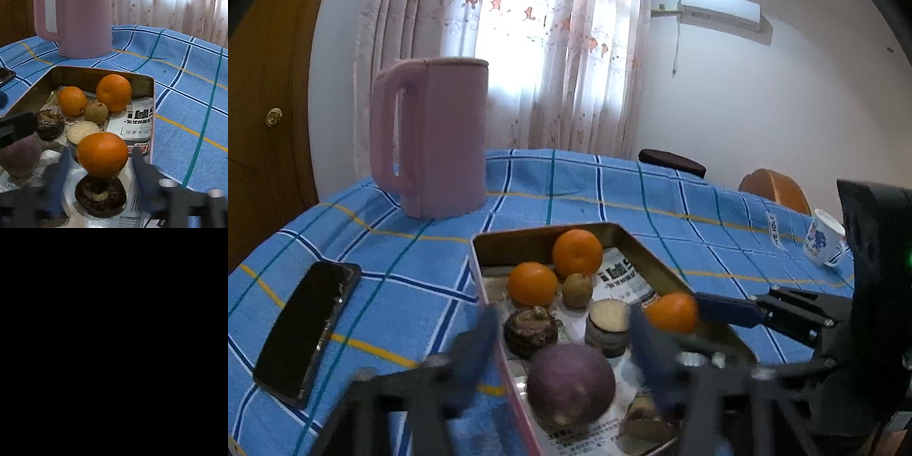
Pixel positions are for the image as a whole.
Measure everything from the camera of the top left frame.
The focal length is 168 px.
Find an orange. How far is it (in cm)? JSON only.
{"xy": [102, 154], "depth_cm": 10.4}
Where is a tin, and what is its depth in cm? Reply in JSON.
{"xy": [148, 94], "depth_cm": 22.6}
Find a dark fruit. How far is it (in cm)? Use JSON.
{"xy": [101, 196], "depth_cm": 11.5}
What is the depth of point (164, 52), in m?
0.346
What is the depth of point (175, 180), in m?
0.143
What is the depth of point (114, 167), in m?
0.107
